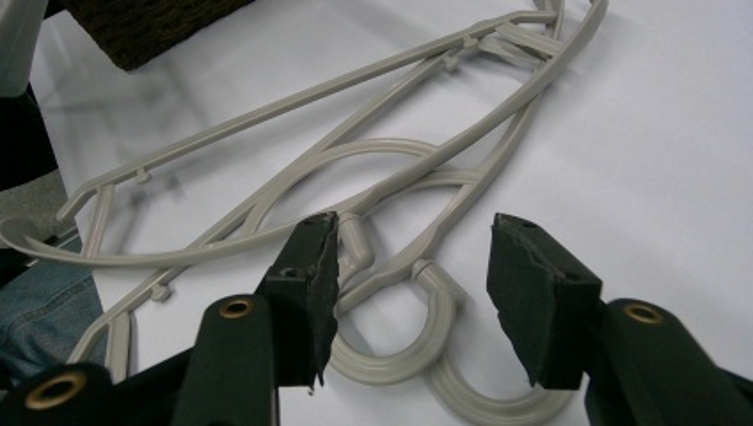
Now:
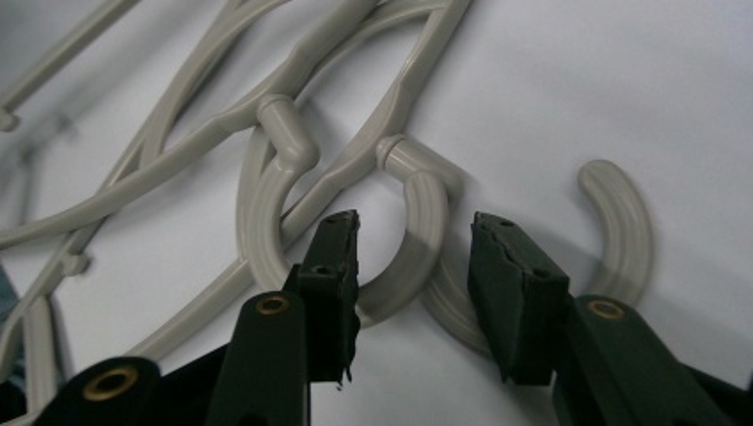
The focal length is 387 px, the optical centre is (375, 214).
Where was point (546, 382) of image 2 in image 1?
on the gripper
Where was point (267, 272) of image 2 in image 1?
hidden
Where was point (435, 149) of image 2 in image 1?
[451, 275]
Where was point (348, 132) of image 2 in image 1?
[394, 249]
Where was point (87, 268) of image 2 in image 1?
[168, 298]
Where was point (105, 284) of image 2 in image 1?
[180, 315]
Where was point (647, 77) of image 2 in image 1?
[591, 262]
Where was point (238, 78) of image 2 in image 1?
[320, 189]
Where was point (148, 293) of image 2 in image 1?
hidden
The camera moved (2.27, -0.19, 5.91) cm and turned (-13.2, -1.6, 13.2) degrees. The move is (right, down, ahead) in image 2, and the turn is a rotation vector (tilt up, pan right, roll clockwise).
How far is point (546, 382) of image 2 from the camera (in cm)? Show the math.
In image 1: it moves with the camera, so can't triangulate
Depth: about 6.9 cm
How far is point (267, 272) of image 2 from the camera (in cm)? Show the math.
In image 1: hidden, so can't triangulate
Depth: about 12.0 cm
